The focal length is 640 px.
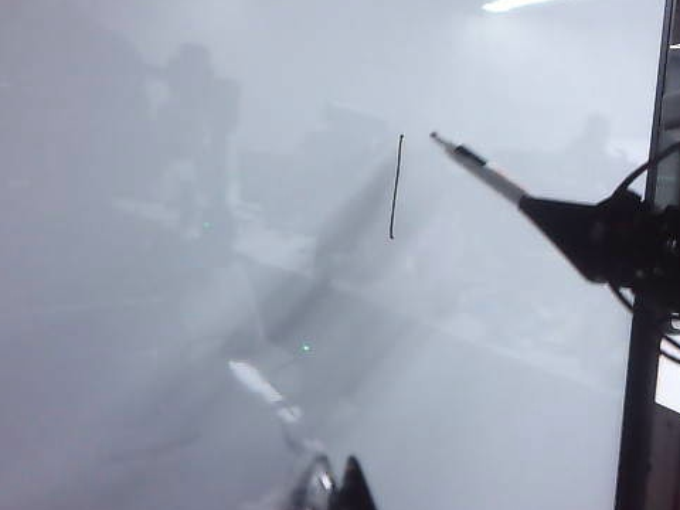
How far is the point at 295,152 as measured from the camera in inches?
18.36

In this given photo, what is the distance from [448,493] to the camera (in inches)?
23.65

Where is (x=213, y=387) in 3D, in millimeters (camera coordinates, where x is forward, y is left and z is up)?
(468, 88, -93)

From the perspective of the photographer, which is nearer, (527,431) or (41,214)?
(41,214)

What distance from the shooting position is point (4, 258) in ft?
1.282

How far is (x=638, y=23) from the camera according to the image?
0.622 metres

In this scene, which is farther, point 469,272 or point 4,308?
point 469,272

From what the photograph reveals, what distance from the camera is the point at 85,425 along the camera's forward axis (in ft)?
1.413

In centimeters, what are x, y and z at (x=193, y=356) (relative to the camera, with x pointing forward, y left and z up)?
(45.7, 10.0, -6.9)

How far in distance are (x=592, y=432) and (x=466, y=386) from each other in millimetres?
204

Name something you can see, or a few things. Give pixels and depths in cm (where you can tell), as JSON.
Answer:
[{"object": "whiteboard", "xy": [143, 237], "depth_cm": 42.6}, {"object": "short black vertical stroke", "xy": [395, 187], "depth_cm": 51.4}, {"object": "marker pen", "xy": [483, 173]}]

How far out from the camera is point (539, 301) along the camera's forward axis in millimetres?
619

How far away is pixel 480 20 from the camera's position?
1.728ft

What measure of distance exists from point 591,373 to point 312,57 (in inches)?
17.73

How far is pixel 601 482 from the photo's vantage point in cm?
71.6

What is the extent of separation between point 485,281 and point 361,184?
16.2 centimetres

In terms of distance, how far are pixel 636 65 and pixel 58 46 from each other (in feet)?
1.748

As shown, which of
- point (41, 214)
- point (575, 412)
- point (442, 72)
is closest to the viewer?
point (41, 214)
